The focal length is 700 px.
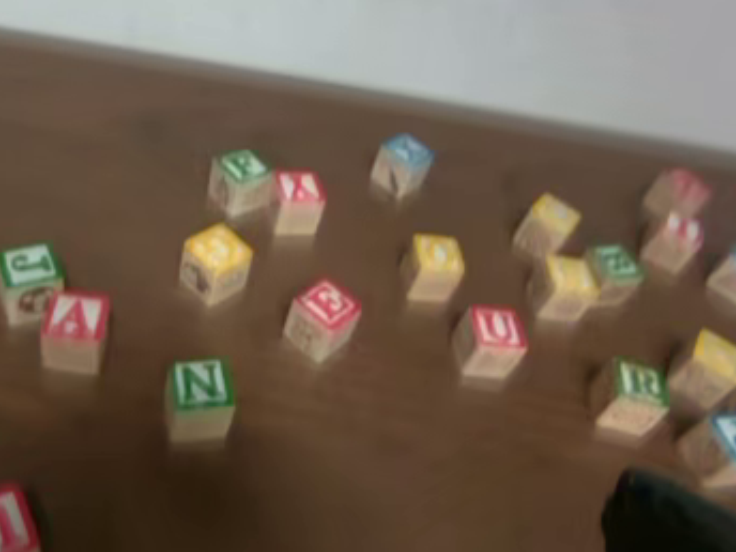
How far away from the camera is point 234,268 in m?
0.394

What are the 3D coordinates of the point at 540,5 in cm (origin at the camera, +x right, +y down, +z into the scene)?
(13.6, -21.8, 57.8)

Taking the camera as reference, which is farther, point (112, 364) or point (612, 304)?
point (612, 304)

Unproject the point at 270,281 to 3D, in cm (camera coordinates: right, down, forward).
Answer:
(-6.2, 0.3, 43.3)

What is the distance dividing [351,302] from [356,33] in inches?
10.94

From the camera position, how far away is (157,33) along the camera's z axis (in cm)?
55.0

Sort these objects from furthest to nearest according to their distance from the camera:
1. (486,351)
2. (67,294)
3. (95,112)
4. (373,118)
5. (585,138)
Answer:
(585,138)
(373,118)
(95,112)
(486,351)
(67,294)

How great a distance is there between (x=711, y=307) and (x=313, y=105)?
0.334 meters

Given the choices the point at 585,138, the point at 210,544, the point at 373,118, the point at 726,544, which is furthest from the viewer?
the point at 585,138

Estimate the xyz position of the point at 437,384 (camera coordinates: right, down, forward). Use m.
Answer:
(0.039, 0.063, 0.418)

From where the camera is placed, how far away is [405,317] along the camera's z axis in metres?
0.445

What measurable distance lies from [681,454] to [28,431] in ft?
1.201

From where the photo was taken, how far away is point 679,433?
1.471ft

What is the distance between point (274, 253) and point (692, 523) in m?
0.382

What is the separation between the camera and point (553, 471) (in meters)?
0.402

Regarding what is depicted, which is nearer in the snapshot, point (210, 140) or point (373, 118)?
point (210, 140)

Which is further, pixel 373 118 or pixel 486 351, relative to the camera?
pixel 373 118

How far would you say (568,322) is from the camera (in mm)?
486

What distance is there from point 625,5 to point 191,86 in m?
0.356

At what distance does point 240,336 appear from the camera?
39.7 centimetres

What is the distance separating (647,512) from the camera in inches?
3.49

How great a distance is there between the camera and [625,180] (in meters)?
0.625

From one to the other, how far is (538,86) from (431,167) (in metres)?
0.148
